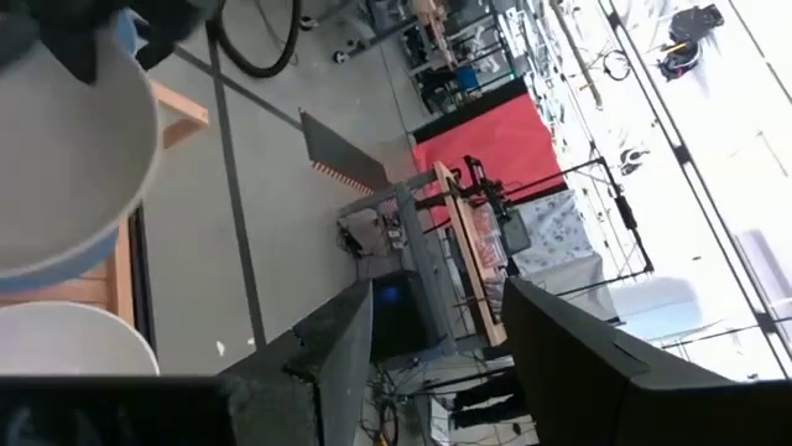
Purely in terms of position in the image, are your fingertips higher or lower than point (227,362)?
higher
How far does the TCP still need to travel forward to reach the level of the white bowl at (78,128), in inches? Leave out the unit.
7.1
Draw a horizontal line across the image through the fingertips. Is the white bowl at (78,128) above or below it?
above
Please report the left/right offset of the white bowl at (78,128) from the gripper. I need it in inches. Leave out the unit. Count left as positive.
9.0
